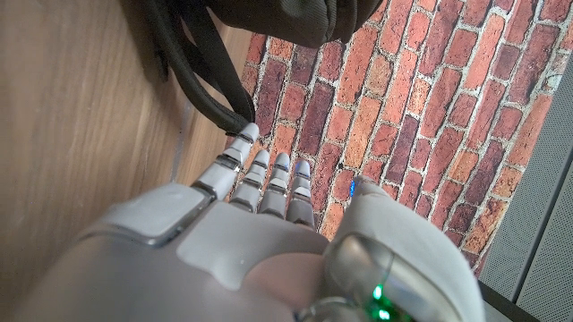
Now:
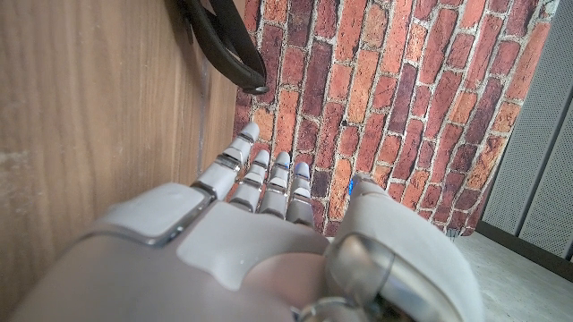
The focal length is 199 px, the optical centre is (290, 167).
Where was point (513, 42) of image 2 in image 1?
[515, 109]
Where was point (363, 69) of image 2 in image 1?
[364, 115]
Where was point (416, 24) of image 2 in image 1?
[420, 79]
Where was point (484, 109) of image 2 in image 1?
[485, 171]
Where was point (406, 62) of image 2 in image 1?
[407, 113]
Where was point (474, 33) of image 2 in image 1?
[476, 95]
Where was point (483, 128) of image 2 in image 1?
[484, 189]
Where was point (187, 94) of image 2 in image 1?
[157, 132]
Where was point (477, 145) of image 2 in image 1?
[477, 206]
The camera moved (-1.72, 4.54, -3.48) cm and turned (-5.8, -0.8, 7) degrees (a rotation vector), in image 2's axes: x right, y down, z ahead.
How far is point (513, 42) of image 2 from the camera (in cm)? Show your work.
In image 1: (515, 109)
Lens distortion: small, but non-square pixels can throw off triangulation
Depth ≈ 57.2 cm
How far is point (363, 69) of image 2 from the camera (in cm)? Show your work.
In image 1: (364, 115)
Lens distortion: small, but non-square pixels can throw off triangulation
Depth ≈ 57.2 cm
